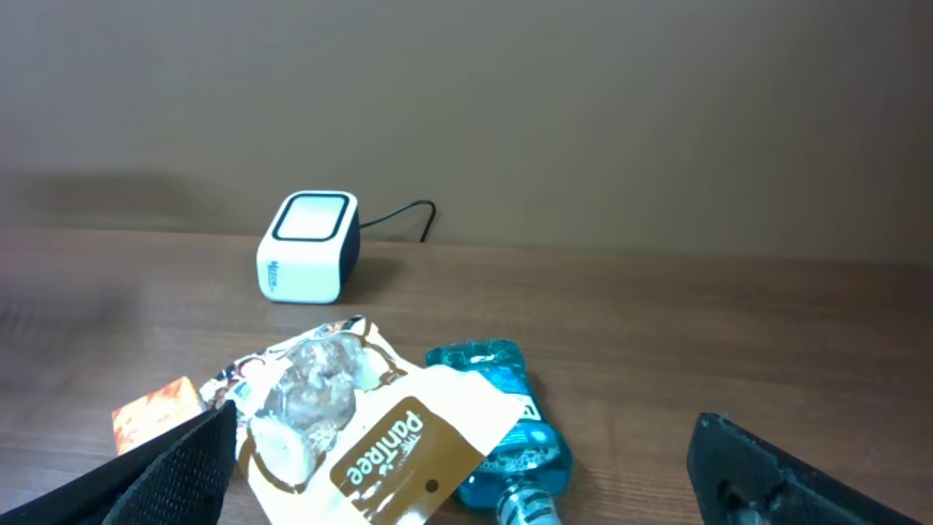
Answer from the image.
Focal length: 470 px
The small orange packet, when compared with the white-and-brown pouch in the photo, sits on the left.
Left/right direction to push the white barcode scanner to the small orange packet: left.
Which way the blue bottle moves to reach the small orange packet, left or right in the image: left.
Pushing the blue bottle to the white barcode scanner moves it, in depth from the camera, farther
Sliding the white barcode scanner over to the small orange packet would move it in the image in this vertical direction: down.
